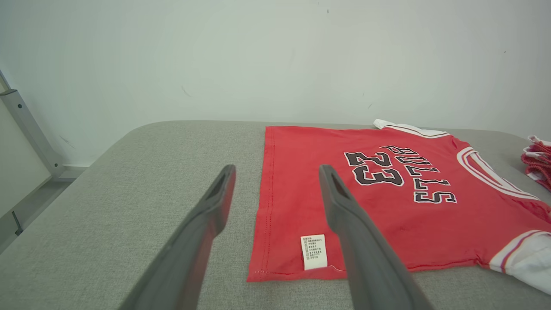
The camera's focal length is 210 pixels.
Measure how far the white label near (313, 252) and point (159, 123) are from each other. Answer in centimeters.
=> approx. 45.8 centimeters
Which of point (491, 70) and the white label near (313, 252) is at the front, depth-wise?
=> the white label near (313, 252)
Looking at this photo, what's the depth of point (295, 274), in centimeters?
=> approx. 20.3 centimeters
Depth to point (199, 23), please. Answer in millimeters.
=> approx. 530 millimeters
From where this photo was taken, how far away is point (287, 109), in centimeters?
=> approx. 65.9 centimeters
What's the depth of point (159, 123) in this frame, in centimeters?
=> approx. 50.3 centimeters
